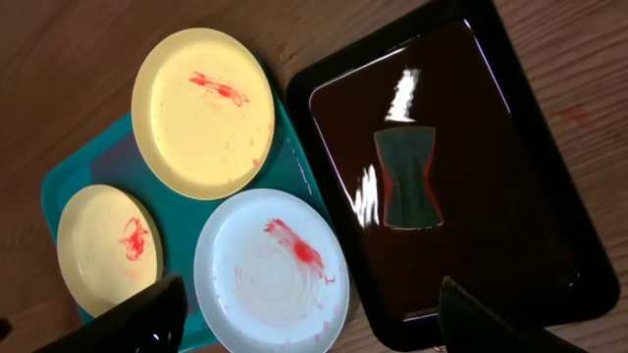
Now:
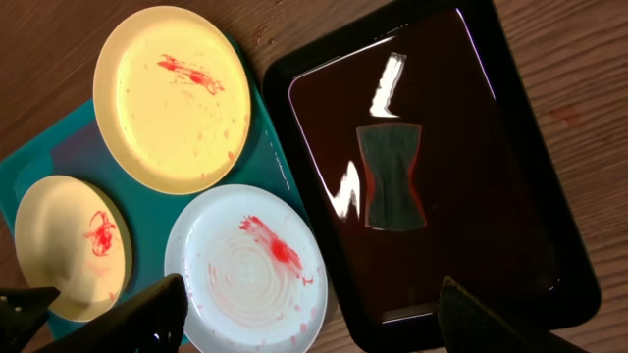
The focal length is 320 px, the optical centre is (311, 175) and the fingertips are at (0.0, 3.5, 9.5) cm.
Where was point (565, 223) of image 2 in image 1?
[580, 218]
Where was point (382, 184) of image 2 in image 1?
[399, 185]
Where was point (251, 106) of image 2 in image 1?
[275, 116]
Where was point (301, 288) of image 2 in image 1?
[324, 287]
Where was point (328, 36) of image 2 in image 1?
[345, 49]
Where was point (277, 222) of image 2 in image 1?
[299, 223]
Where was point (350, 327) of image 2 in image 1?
[372, 324]
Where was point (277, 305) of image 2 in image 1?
[300, 304]
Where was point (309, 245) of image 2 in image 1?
[331, 245]
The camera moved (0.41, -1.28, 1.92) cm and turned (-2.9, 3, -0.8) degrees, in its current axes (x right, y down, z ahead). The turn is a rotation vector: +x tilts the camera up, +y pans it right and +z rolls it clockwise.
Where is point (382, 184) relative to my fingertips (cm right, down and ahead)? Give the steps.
Match in image 1: (399, 185)
Lens distortion: small
Corrected for the turn = (399, 185) rotated by (2.9, -3, 0.8) degrees = (381, 170)
Shift in y = 170 − 184 = -14 px
Pixels from centre = 170 − 175 = -5 px
Depth = (focal length × move down − pixels from centre × move ahead) ÷ shift = (320 × (-1.28) − (-5) × 1.92) ÷ (-14) = (-409.6 − (-9.6)) ÷ (-14) = -400 ÷ (-14) = 28.6 cm
Right of the camera = (x − centre x) × depth ÷ focal length = (382 − 311) × 28.6 ÷ 320 = 6.3 cm
Down from the camera = (y − centre y) × depth ÷ focal length = (184 − 175) × 28.6 ÷ 320 = 0.8 cm
Offset = (right, down, depth) − fingertips = (6.3, 0.8, 28.6) − (0.0, 3.5, 9.5) = (6.3, -2.7, 19.1) cm
Would the fingertips close on that exact spot? no
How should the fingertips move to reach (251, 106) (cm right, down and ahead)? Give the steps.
Match in image 1: (275, 116)
Lens distortion: small
Corrected for the turn = (275, 116) rotated by (2.9, -3, 0.8) degrees = (258, 98)
Shift in y = 98 − 106 = -8 px, too small to triangulate
Estimated depth ≈ 30.0 cm
Right of the camera = (x − centre x) × depth ÷ focal length = (251 − 311) × 30.0 ÷ 320 = -5.6 cm
Down from the camera = (y − centre y) × depth ÷ focal length = (106 − 175) × 30.0 ÷ 320 = -6.5 cm
Offset = (right, down, depth) − fingertips = (-5.6, -6.5, 30.0) − (0.0, 3.5, 9.5) = (-5.6, -10.0, 20.5) cm
Would the fingertips close on that exact spot? no
